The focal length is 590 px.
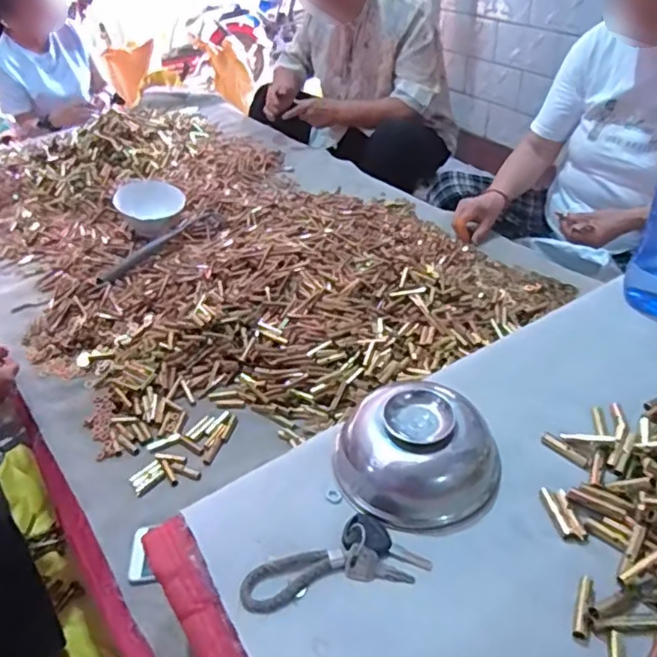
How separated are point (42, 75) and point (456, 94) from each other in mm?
1461

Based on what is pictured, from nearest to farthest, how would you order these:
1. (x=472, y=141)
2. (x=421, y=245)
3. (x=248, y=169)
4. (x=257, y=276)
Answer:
(x=257, y=276)
(x=421, y=245)
(x=248, y=169)
(x=472, y=141)

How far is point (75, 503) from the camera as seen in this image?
2.507ft

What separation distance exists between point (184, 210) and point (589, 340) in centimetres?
95.5

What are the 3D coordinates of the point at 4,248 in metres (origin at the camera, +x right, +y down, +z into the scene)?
(-0.717, -0.178, 1.315)

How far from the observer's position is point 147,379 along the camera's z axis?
2.966ft

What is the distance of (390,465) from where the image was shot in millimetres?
500

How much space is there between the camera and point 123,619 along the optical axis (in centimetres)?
64.3

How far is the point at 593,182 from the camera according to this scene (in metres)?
1.215

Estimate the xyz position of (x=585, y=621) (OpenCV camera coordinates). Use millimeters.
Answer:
(175, 199, 403)

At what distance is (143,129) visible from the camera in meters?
1.605

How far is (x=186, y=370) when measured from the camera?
0.920 metres

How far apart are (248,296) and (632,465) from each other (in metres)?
0.664

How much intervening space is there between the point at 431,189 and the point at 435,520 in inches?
39.97

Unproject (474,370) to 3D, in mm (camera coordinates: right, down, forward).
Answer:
(146, 42, 594)

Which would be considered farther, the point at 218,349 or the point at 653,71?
the point at 653,71

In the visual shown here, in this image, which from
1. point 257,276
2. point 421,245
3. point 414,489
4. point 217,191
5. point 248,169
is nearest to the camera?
point 414,489

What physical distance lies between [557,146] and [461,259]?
0.424m

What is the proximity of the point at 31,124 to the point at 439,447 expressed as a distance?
7.015ft

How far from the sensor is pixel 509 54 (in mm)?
1918

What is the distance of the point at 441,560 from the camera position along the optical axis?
45.3 centimetres

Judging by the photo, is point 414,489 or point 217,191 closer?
point 414,489

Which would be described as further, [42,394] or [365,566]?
[42,394]
